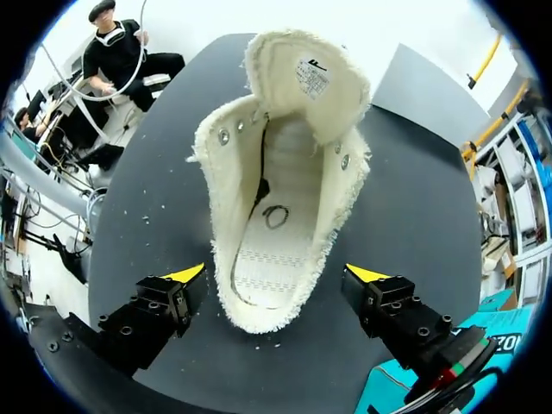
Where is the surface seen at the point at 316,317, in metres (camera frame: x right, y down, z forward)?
(0.037, 0.107, 0.147)

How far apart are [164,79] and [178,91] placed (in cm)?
147.9

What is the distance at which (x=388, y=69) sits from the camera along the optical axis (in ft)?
0.626

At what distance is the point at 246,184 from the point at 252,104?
64 millimetres

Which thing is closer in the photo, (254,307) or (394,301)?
(394,301)

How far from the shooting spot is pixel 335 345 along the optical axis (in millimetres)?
136

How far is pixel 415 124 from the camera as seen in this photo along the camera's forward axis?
10.31 inches

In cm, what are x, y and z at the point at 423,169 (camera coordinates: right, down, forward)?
(23.9, -5.8, 22.1)

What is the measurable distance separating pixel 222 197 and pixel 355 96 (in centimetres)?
10.5

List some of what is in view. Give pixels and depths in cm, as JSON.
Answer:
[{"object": "tongue", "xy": [309, 73], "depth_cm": 10.5}]

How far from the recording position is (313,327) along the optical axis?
14.3 centimetres

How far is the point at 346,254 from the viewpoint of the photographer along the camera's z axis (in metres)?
0.171

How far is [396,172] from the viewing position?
21.2 cm

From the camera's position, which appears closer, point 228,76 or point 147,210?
point 147,210

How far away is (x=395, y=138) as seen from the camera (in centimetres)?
23.8

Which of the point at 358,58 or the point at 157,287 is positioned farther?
the point at 358,58

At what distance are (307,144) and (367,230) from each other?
12.1 cm

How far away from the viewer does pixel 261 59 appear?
0.094m
